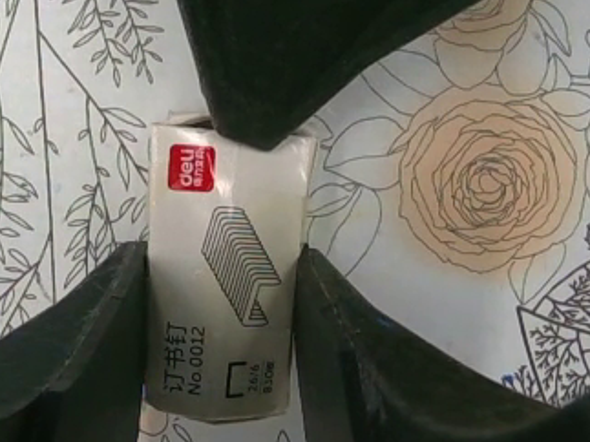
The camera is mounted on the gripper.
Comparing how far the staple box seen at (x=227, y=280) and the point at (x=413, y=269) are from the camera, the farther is the point at (x=413, y=269).
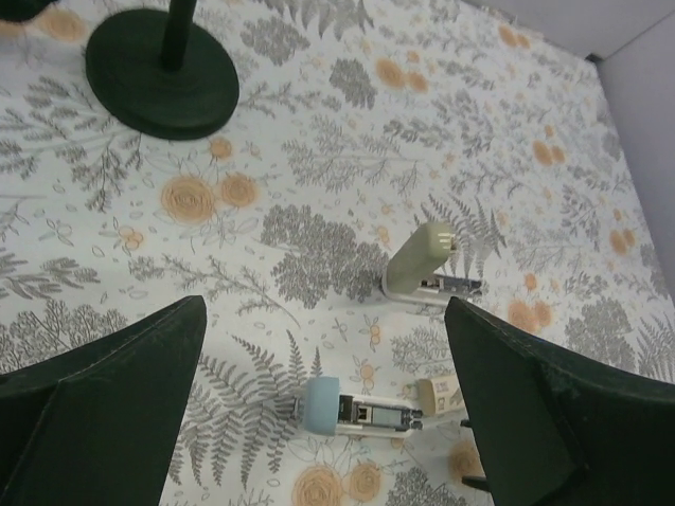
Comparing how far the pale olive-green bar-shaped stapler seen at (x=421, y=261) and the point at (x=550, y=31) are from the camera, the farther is the point at (x=550, y=31).
